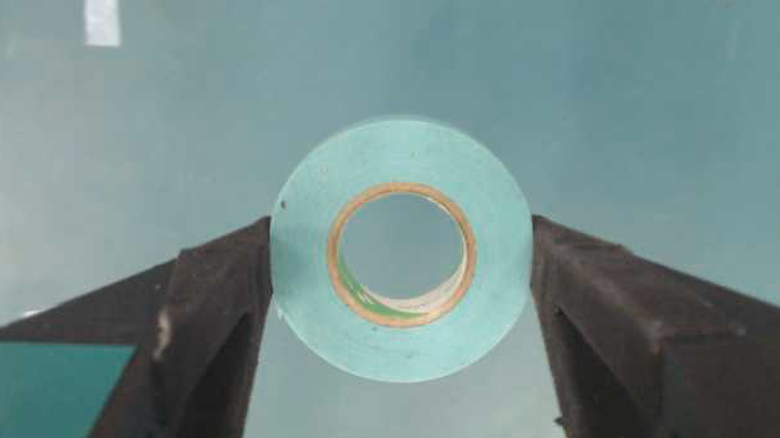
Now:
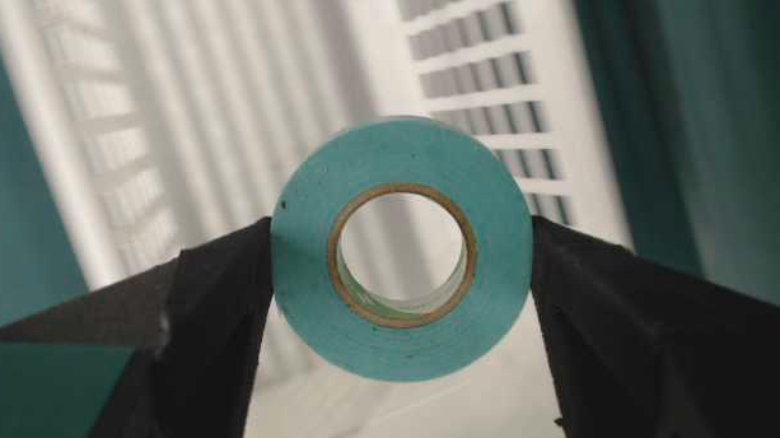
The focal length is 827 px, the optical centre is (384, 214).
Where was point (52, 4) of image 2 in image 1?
out of view
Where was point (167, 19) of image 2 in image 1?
out of view
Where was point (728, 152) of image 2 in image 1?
out of view
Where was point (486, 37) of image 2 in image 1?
out of view
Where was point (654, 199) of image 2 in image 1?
out of view
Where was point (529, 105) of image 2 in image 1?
out of view
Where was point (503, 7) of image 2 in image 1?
out of view
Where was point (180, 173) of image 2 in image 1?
out of view
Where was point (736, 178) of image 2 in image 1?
out of view
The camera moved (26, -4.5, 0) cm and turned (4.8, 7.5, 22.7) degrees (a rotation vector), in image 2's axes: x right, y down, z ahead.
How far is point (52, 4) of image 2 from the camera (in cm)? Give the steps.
In image 1: out of view, so can't triangulate
Depth by eye ≈ 23.0 cm
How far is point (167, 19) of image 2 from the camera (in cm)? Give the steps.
In image 1: out of view, so can't triangulate
Depth by eye ≈ 32.2 cm
